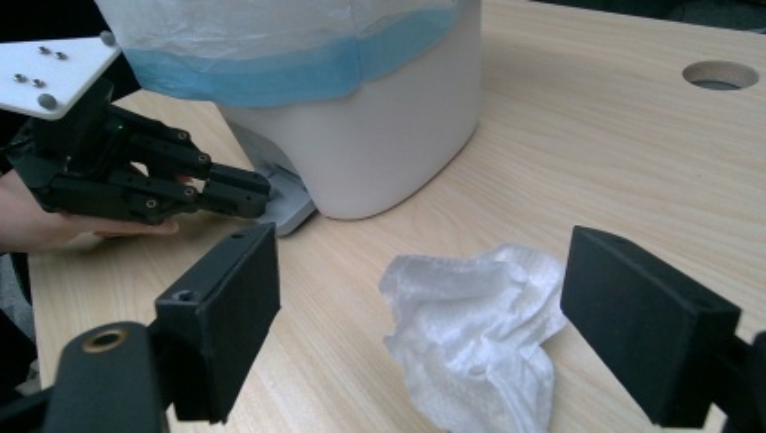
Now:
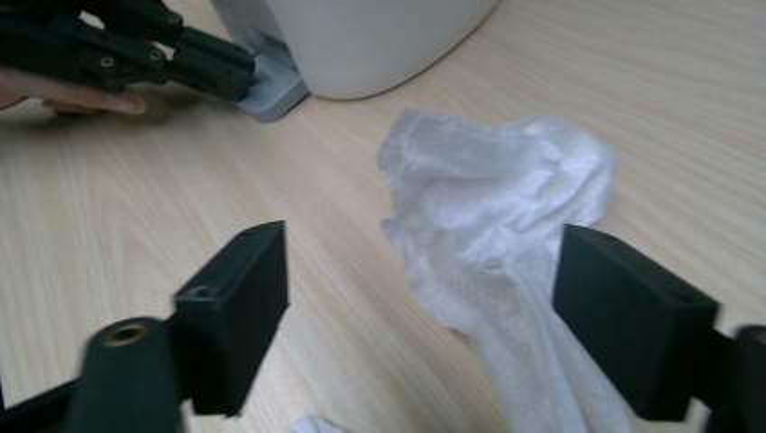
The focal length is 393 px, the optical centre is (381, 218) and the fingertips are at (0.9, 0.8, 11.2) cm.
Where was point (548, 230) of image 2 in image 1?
[523, 337]
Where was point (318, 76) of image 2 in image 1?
[329, 201]
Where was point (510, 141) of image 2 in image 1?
[484, 268]
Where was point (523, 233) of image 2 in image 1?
[501, 341]
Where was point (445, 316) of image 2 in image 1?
[440, 418]
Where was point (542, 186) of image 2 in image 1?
[515, 301]
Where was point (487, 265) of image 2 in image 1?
[472, 372]
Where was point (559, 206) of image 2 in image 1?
[530, 317]
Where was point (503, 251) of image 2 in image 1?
[484, 360]
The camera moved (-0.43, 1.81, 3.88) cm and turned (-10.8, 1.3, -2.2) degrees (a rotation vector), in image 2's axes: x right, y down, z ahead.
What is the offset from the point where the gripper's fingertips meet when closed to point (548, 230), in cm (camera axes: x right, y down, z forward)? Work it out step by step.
In image 1: (523, 337)
Lens distortion: small
Without the rotation = (523, 337) rotated by (10.8, -1.3, 2.2) degrees = (505, 264)
Shift in x = 505 − 548 = -43 px
Pixels from centre = 505 − 381 = 124 px
Depth = (focal length × move right − pixels from centre × move ahead) ÷ shift = (393 × (-0.43) − 124 × 3.88) ÷ (-43) = (-168.99 − 481.12) ÷ (-43) = -650.11 ÷ (-43) = 15.1 cm
Right of the camera = (x − centre x) × depth ÷ focal length = (548 − 381) × 15.1 ÷ 393 = 6.4 cm
Down from the camera = (y − centre y) × depth ÷ focal length = (230 − 218) × 15.1 ÷ 393 = 0.5 cm
Offset = (right, down, depth) − fingertips = (6.4, 0.5, 15.1) − (0.9, 0.8, 11.2) = (5.5, -0.3, 3.9) cm
Between the fingers? no
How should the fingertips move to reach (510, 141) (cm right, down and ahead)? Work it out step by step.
In image 1: (484, 268)
Lens distortion: small
Without the rotation = (484, 268) rotated by (10.8, -1.3, 2.2) degrees = (473, 197)
Shift in y = 197 − 141 = 56 px
Pixels from centre = 197 − 218 = -21 px
Depth = (focal length × move down − pixels from centre × move ahead) ÷ shift = (393 × 1.81 − (-21) × 3.88) ÷ 56 = (711.33 − (-81.48)) ÷ 56 = 792.81 ÷ 56 = 14.2 cm
Right of the camera = (x − centre x) × depth ÷ focal length = (510 − 381) × 14.2 ÷ 393 = 4.7 cm
Down from the camera = (y − centre y) × depth ÷ focal length = (141 − 218) × 14.2 ÷ 393 = -2.8 cm
Offset = (right, down, depth) − fingertips = (4.7, -2.8, 14.2) − (0.9, 0.8, 11.2) = (3.8, -3.6, 3.0) cm
Between the fingers? no
